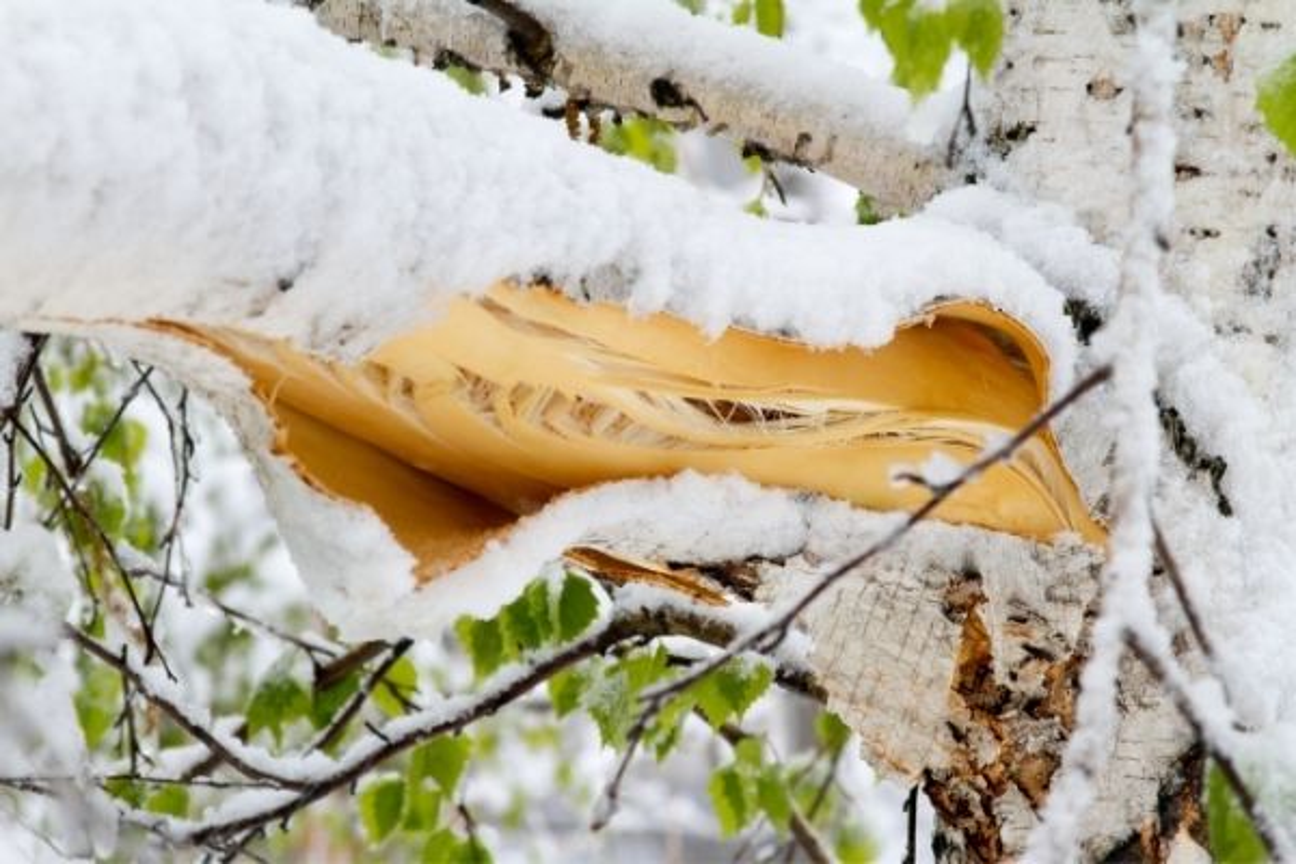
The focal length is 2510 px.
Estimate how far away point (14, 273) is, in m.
0.989
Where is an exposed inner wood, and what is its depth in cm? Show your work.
Pixel: (651, 415)
Opposite edges: (158, 325), (1053, 441)
Apparent span = sqrt((1053 - 158)**2 + (441 - 325)**2) = 902 px
Physical span ~ 44.0 cm
Distance = focal length * physical span / apparent span = 2510 * 44.0 / 902 = 122.4 cm
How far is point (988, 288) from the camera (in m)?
1.249
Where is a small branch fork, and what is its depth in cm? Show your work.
Pixel: (821, 586)
Opposite edges: (592, 824), (1111, 370)
Apparent span = sqrt((1111 - 592)**2 + (824 - 370)**2) = 690 px
Physical span ~ 28.6 cm
Distance = focal length * physical span / apparent span = 2510 * 28.6 / 690 = 104.0 cm
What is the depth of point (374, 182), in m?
1.062
